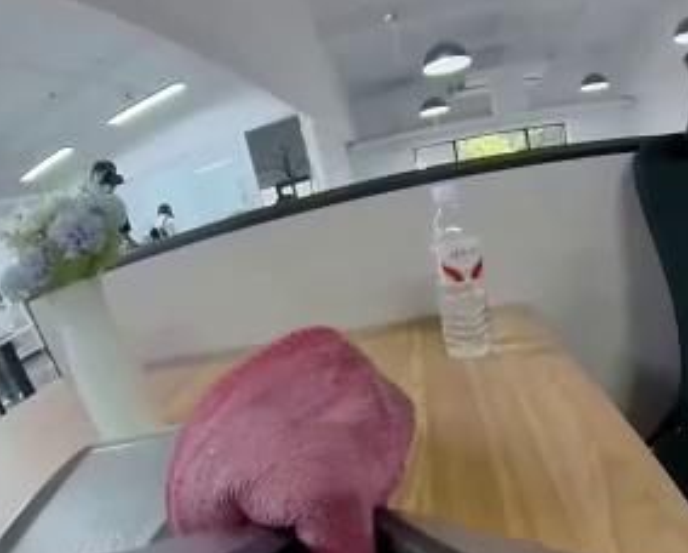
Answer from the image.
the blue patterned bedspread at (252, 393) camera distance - Not found.
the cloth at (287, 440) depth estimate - 9.4 centimeters.
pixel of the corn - Not visible.
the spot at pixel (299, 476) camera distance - 8.6 centimeters.
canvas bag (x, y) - Not in view.
